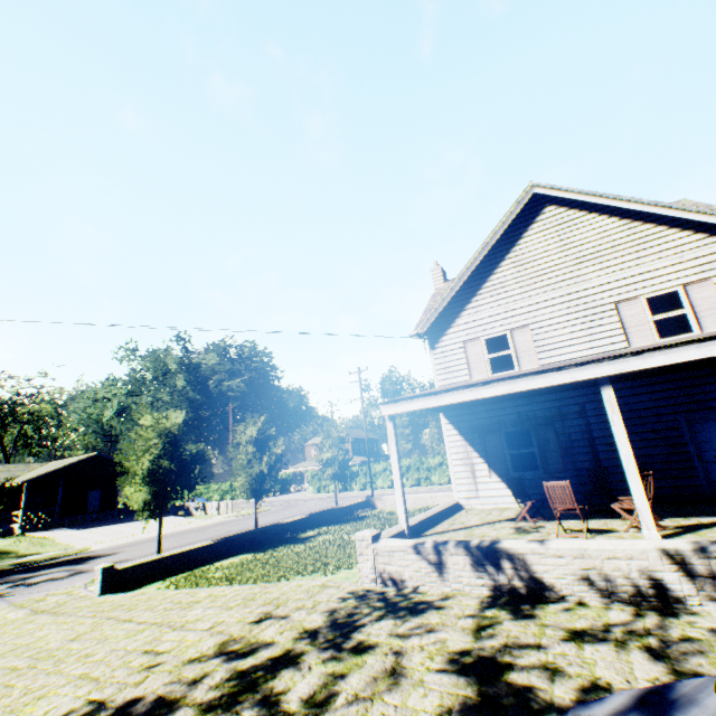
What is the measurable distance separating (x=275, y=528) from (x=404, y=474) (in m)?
27.3

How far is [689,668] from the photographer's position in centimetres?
378

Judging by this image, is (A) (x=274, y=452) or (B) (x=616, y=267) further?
(A) (x=274, y=452)

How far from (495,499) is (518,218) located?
10.5 m

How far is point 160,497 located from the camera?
682 inches

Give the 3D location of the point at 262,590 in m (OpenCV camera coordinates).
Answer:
(-2.22, 5.39, 8.30)

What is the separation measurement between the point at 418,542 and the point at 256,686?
374 cm

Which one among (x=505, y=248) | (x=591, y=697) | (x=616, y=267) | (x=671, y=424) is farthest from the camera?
(x=505, y=248)

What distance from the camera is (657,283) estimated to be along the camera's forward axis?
11.2m

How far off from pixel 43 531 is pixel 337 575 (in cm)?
3507

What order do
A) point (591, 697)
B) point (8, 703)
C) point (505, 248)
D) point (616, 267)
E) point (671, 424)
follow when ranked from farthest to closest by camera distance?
point (505, 248), point (616, 267), point (671, 424), point (8, 703), point (591, 697)

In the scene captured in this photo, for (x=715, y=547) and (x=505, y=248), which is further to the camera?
(x=505, y=248)

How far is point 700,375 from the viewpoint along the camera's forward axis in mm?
10312

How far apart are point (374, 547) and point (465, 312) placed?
31.9ft

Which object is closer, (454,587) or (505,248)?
(454,587)

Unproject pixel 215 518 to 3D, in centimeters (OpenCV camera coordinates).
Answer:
(-1304, 1467, 3272)

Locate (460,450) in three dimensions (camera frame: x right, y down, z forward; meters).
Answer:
(3.82, 3.45, 13.37)

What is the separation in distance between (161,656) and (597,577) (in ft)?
22.3

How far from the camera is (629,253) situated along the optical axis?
11789 millimetres

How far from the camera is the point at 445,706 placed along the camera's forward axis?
142 inches

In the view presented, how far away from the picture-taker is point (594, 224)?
492 inches

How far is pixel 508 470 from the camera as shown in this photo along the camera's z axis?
487 inches

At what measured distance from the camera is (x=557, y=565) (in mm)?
5871
